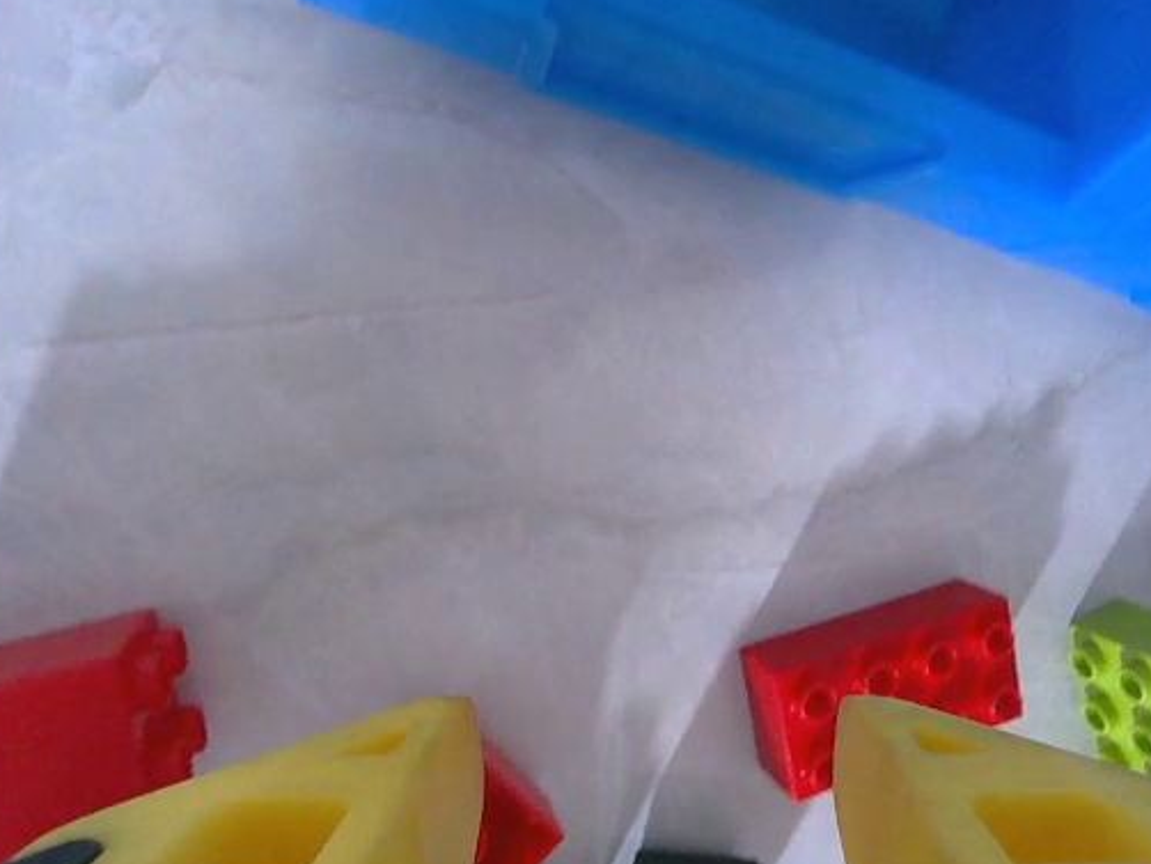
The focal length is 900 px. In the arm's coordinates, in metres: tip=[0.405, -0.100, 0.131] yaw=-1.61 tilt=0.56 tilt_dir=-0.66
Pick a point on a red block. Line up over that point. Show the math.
Red block: at (934, 645)
Where the gripper would land: (481, 565)
Offset right in the image ≈ 0.100 m
Offset up in the image ≈ -0.021 m
Image right, in the arm's axes = (cos(yaw), sin(yaw)) = (cos(-1.61), sin(-1.61)) = (-0.039, -0.999)
Image up, in the arm's axes = (-sin(yaw), cos(yaw)) = (0.999, -0.039)
Move = offset right × image right + offset up × image up = 0.100 × (-0.039, -0.999) + (-0.021) × (0.999, -0.039) = (-0.025, -0.099) m
New position = tip + move = (0.405, -0.100) + (-0.025, -0.099) = (0.380, -0.199) m
Length of the move = √((-0.025)² + (-0.099)²) = 0.102 m
Already lined up (within 0.02 m)? 0.102 ≥ 0.02, so no
